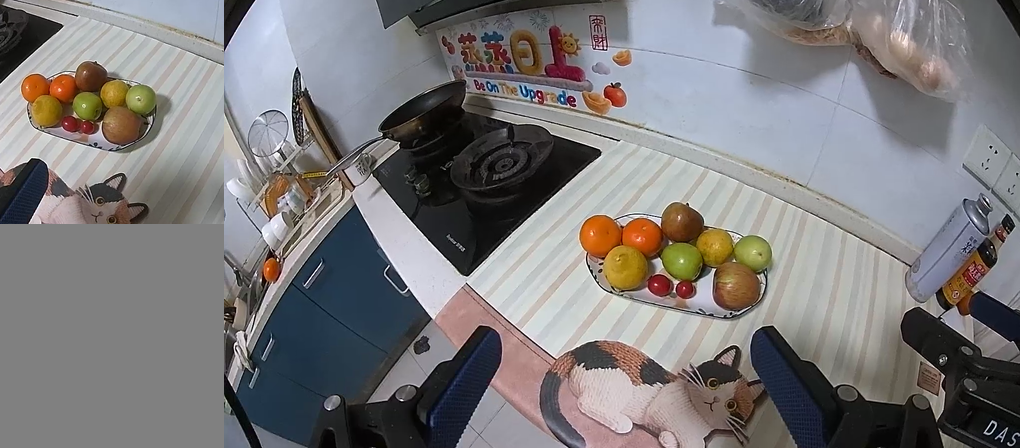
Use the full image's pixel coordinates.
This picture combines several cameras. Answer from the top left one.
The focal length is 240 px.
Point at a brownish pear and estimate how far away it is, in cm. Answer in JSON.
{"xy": [91, 75], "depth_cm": 45.6}
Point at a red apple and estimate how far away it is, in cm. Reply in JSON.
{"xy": [122, 125], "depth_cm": 39.1}
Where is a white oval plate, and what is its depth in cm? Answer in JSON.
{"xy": [131, 145], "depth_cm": 43.8}
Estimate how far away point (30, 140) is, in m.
0.461
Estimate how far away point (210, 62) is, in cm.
54.5
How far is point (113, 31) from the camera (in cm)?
65.3
